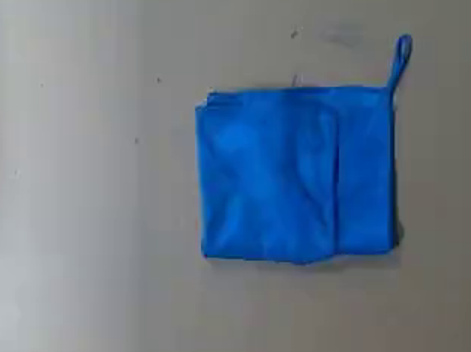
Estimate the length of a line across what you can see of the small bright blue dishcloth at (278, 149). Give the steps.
True span ≈ 16.9 cm
Edge pixels: (198, 149), (393, 149)
Span in the image = 393 − 198 = 195 px
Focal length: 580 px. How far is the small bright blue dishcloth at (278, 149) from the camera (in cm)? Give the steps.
Depth = focal length × true span ÷ span in the image = 580 × 16.9 ÷ 195 = 50.3 cm
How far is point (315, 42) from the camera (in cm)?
49.2
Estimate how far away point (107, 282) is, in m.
0.543
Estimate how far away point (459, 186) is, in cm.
51.0
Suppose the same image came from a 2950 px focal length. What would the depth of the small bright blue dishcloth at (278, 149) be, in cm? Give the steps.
Depth = focal length × true span ÷ span in the image = 2950 × 16.9 ÷ 195 = 255.7 cm
